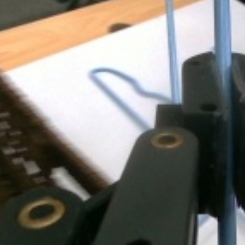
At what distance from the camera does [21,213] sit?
0.066 meters

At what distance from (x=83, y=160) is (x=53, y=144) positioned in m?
0.024

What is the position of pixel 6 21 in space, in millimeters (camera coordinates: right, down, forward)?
(-464, -415, 1636)

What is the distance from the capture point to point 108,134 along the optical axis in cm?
41.7

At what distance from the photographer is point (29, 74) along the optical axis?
1.532 feet

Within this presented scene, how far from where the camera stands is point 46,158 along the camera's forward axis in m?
0.282

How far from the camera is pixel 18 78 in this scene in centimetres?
46.1

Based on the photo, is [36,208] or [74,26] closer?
[36,208]

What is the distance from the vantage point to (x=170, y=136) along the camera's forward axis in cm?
8.1

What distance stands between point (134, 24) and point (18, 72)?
200 millimetres

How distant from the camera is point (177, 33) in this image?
581 mm

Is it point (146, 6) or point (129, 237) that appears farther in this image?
point (146, 6)

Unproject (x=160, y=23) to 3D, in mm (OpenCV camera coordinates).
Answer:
(62, -159, 593)

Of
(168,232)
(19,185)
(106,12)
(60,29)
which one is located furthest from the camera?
(106,12)

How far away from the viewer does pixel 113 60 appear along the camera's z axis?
509mm

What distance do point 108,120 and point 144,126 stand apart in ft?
0.134

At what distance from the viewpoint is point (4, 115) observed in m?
0.307

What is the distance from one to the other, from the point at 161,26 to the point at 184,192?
550 mm

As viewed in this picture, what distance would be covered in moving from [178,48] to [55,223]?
1.685ft

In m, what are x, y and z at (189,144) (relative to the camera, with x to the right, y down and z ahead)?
(0.014, 0.005, 0.076)

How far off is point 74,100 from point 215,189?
14.45 inches

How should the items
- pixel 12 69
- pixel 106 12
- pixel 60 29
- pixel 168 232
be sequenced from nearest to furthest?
1. pixel 168 232
2. pixel 12 69
3. pixel 60 29
4. pixel 106 12
